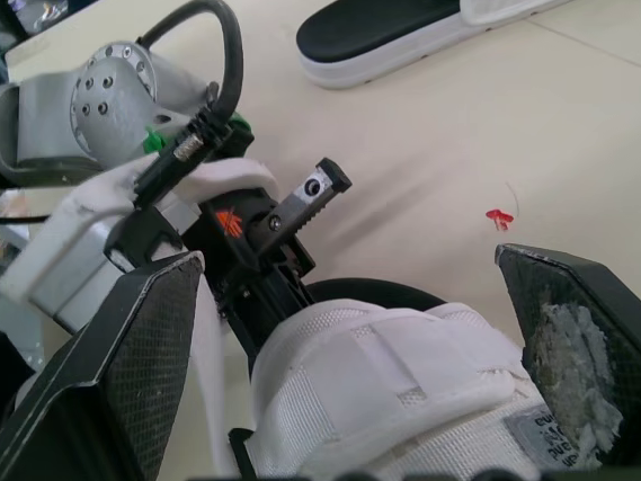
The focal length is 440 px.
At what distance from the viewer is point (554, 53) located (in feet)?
0.923

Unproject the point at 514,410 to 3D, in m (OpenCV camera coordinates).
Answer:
(0.051, 0.045, 0.118)

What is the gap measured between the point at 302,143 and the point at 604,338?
25.3 centimetres

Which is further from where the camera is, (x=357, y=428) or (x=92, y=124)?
(x=92, y=124)

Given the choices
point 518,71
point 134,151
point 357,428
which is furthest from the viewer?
point 518,71

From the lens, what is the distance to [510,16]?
292 millimetres

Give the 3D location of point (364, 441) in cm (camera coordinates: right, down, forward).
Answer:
(1.1, 5.2, 11.7)

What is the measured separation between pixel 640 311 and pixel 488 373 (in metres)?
0.065

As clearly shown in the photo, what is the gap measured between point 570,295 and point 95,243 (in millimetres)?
114

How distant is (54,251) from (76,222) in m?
0.011

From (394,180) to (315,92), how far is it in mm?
110

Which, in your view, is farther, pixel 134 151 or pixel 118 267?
pixel 134 151

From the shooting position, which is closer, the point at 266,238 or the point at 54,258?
the point at 54,258

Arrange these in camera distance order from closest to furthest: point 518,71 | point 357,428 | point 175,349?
point 175,349 < point 357,428 < point 518,71

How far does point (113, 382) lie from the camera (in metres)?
0.062

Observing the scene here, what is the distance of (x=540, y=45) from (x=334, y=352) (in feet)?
0.863

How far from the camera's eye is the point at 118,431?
6.3cm

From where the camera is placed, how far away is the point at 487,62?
0.961 feet

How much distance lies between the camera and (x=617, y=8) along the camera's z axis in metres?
0.289

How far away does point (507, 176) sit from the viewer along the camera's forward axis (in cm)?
23.7

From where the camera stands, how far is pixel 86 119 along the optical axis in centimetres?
20.4

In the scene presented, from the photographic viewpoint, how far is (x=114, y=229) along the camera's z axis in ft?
0.396

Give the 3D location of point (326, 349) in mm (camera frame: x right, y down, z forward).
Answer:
(2, 35, 141)
